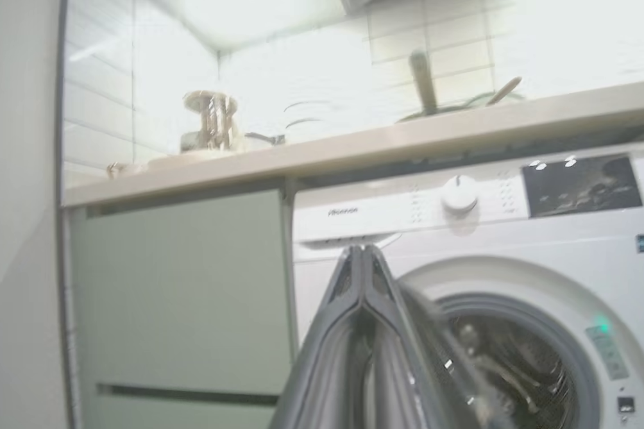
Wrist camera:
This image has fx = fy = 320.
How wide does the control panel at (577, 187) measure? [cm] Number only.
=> 7.5
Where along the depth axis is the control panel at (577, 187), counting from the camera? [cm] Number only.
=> 43.6
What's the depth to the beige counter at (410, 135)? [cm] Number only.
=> 47.1
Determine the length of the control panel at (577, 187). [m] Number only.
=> 0.141
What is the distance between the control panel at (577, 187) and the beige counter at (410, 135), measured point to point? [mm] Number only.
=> 244
